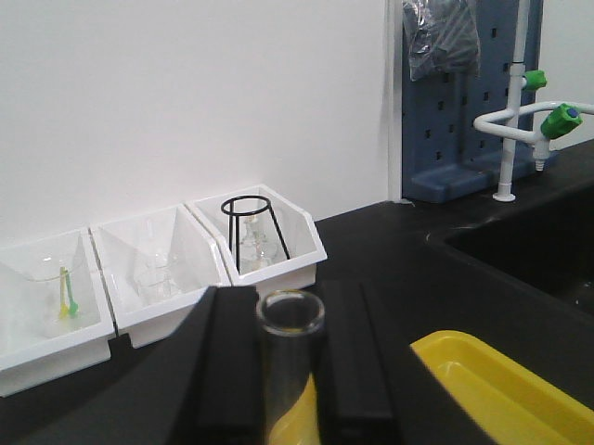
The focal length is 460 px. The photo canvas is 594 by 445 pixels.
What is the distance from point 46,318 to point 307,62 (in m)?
0.605

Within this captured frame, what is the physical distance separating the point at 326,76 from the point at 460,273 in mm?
433

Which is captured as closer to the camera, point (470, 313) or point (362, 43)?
point (470, 313)

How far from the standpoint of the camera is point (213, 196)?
841 millimetres

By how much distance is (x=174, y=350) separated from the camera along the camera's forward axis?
3.38 inches

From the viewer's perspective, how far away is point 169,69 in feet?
2.428

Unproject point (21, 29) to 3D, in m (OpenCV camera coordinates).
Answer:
(-0.364, -0.237, 0.633)

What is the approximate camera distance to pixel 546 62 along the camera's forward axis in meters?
1.160

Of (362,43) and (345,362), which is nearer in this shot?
(345,362)

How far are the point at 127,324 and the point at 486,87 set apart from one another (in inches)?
35.39

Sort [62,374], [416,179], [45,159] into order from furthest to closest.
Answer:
[416,179] > [45,159] > [62,374]

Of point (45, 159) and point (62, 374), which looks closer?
point (62, 374)

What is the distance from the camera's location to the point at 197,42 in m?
0.747

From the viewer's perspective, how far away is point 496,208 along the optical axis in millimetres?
947

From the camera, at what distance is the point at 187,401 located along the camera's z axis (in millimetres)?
72

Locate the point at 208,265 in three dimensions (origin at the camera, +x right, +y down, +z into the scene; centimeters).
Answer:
(-11.6, 9.4, 67.5)

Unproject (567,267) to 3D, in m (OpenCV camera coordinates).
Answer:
(0.639, 0.150, 1.058)

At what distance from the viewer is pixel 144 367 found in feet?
0.268

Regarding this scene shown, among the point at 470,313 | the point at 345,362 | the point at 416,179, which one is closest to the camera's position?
the point at 345,362

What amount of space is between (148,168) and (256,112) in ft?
0.704

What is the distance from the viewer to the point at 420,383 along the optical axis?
0.263ft

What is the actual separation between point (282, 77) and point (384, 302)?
0.436 meters

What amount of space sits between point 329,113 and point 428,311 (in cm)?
43.4
